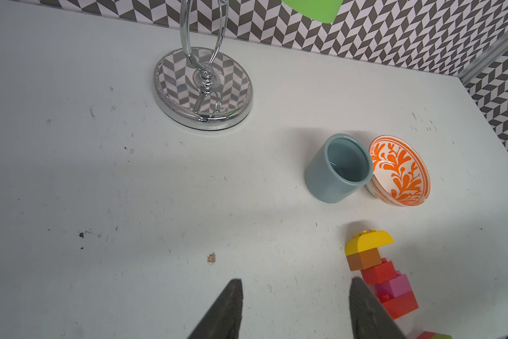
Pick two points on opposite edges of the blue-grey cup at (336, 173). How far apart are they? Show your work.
Actual size ≈ 9.8 cm
Edges: (317, 198), (361, 143)
Size in pixels = √((361 - 317)² + (198 - 143)²) = 70 px
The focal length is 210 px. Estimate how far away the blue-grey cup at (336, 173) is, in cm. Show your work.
Distance from the camera = focal length · actual size / size in pixels = 210 · 9.8 / 70 = 29.4 cm
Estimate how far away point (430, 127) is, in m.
0.522
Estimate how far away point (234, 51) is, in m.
0.414
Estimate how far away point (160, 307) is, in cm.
21.6
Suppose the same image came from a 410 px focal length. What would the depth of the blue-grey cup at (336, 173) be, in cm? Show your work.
Distance from the camera = focal length · actual size / size in pixels = 410 · 9.8 / 70 = 57.4 cm
